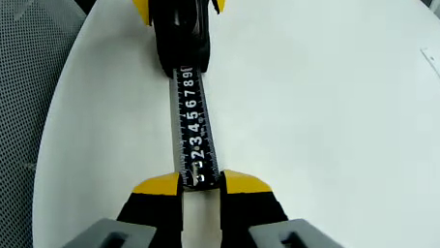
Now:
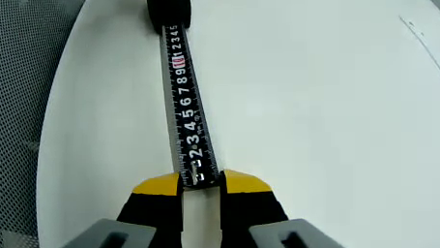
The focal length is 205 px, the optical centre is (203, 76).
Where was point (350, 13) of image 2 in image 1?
[377, 50]
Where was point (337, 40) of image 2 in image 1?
[366, 87]
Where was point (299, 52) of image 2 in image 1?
[329, 106]
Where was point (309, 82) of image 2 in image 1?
[339, 145]
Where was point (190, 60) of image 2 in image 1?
[208, 121]
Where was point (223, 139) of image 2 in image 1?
hidden
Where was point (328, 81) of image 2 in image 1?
[357, 142]
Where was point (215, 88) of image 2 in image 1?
[236, 155]
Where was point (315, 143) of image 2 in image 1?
[338, 216]
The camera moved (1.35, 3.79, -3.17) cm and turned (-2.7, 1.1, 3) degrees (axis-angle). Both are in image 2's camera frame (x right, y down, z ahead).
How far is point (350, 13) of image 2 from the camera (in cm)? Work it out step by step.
In image 1: (377, 50)
Lens distortion: too large to triangulate
Depth by eye ≈ 24.5 cm
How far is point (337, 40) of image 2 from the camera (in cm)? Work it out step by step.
In image 1: (366, 87)
Lens distortion: too large to triangulate
Depth by eye ≈ 20.5 cm
